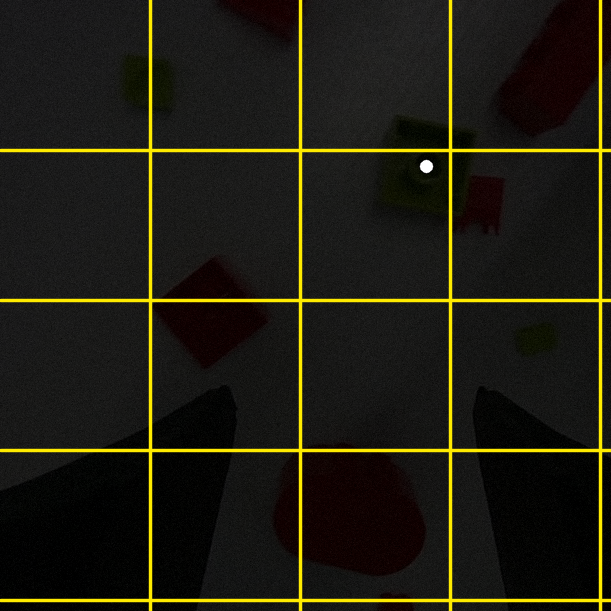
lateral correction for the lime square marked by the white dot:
right
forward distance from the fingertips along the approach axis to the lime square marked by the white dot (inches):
4
